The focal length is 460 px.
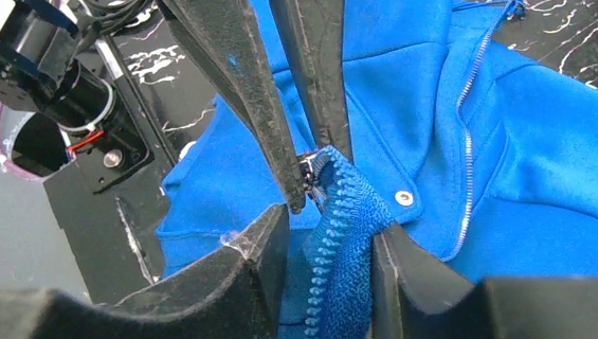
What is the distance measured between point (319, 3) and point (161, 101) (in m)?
0.43

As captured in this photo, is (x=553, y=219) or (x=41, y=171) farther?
(x=41, y=171)

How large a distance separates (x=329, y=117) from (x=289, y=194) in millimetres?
25

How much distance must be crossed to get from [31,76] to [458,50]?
35.9 centimetres

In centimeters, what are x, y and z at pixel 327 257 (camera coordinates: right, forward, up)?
(0.7, 11.3, -2.2)

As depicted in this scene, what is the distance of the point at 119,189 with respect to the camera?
0.48 metres

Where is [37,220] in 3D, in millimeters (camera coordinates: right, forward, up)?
(-259, 487, -51)

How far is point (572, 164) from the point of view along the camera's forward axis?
31.8 cm

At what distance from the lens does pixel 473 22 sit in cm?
38.7

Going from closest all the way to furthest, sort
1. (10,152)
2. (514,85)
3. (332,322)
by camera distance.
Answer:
1. (332,322)
2. (514,85)
3. (10,152)

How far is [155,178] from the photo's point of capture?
46.9cm

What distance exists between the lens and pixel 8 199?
20.06 inches

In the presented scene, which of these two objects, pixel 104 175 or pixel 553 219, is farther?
pixel 104 175

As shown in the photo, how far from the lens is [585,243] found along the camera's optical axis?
0.27m

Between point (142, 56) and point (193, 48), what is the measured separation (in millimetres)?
422

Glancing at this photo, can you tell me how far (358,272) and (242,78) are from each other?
57 millimetres

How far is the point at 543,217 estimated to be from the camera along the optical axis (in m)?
0.30

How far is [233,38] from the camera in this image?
10.9 cm

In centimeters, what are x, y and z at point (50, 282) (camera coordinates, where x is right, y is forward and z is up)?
(-22.9, 45.2, -10.4)

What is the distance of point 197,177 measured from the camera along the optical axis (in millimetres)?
336

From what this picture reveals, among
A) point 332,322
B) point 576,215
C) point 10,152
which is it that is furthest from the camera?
point 10,152

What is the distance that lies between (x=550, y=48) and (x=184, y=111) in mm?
368

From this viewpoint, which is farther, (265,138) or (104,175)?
(104,175)
